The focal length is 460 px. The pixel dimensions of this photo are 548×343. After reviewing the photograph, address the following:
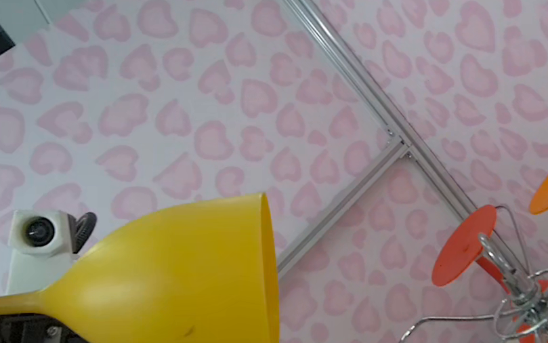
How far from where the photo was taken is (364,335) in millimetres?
840

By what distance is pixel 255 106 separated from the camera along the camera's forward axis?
0.90 metres

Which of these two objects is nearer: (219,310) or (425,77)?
(219,310)

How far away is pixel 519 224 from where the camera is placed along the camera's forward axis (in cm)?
80.1

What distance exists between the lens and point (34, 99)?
85.5 centimetres

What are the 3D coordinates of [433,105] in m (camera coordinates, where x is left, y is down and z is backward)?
(-0.298, -0.114, -0.807)

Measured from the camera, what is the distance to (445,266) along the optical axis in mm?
343

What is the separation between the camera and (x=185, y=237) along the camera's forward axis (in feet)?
0.74

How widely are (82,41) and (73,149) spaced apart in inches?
7.09

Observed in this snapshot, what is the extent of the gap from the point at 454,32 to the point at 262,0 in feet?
1.35

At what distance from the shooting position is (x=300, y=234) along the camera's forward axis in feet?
2.75

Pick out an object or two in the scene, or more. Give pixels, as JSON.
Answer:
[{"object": "wine glass rack", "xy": [543, 305]}]

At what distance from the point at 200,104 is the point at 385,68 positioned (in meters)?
0.35

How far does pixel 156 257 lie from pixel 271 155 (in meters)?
0.67

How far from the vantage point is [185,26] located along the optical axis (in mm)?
914

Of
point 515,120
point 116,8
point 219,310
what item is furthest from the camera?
point 116,8

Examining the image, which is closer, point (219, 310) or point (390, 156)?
point (219, 310)

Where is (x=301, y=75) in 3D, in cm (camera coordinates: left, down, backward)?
(-6.4, -17.5, -92.5)
